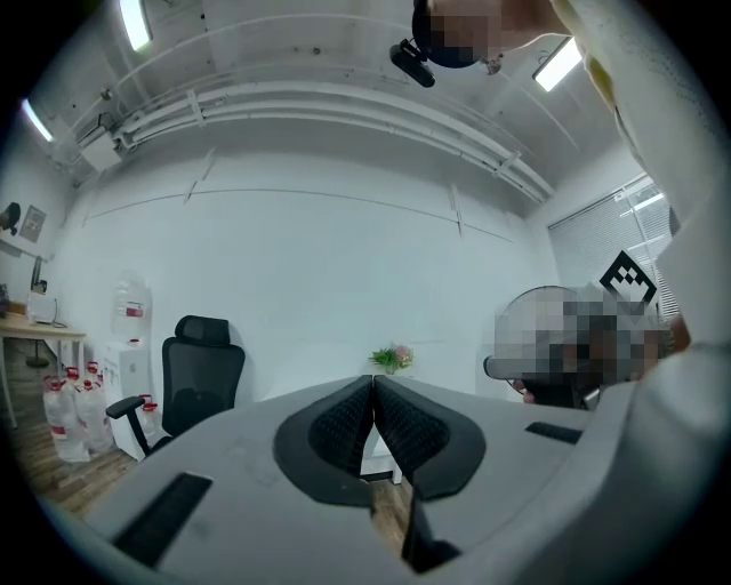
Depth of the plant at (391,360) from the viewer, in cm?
94.0 cm, roughly.
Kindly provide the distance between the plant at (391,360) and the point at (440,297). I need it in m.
My estimate is 0.617 m.
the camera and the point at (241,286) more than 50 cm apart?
Yes
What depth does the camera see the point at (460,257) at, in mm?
Looks like 1373 mm.
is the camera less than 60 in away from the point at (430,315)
Yes
